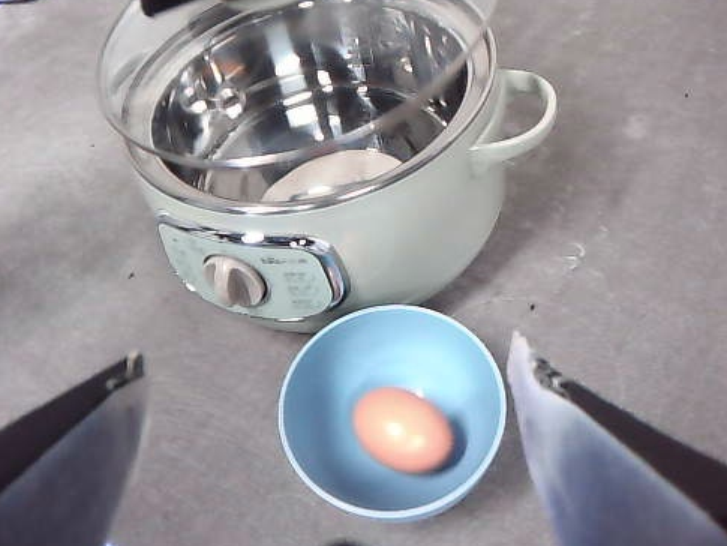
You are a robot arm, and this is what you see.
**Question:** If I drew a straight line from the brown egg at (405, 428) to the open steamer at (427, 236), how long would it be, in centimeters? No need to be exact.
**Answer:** Estimated: 11 centimeters.

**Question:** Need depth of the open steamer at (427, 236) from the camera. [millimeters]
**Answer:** The camera is 387 millimeters from the open steamer at (427, 236).

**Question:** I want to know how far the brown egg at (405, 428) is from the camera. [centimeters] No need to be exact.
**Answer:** 37 centimeters or so.

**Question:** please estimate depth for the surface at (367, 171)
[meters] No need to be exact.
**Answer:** I'd say 0.51 meters.

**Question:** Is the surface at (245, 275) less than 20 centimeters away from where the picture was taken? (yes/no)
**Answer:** no

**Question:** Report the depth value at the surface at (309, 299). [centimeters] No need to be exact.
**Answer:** That's 39 centimeters.

